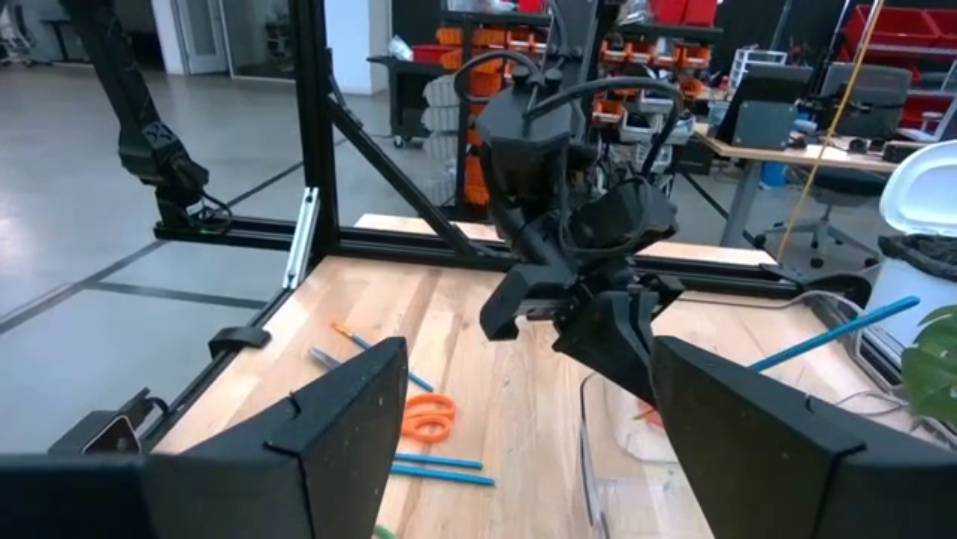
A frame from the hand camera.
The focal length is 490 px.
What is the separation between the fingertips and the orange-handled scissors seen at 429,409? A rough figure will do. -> Estimated at 0.38 metres.
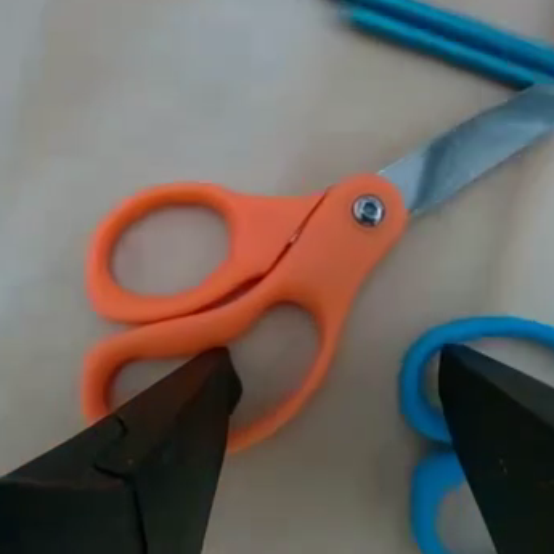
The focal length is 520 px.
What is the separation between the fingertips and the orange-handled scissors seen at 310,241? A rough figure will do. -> Estimated at 0.03 metres.
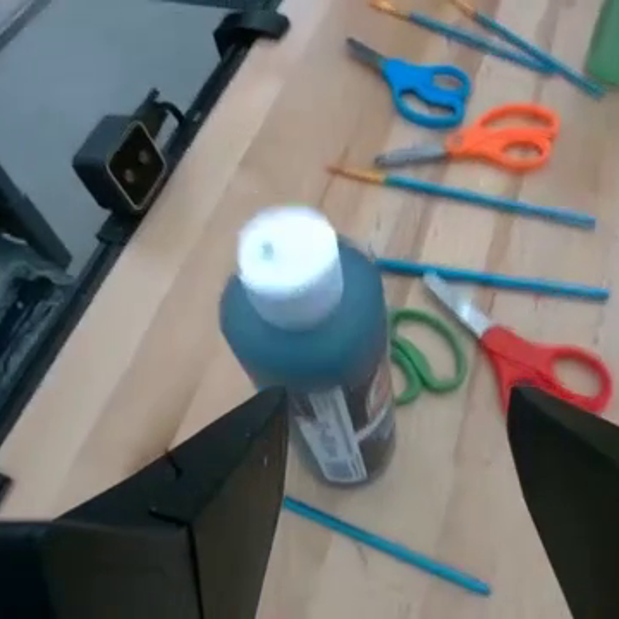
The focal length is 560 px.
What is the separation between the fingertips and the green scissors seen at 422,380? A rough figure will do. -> Estimated at 0.18 metres.
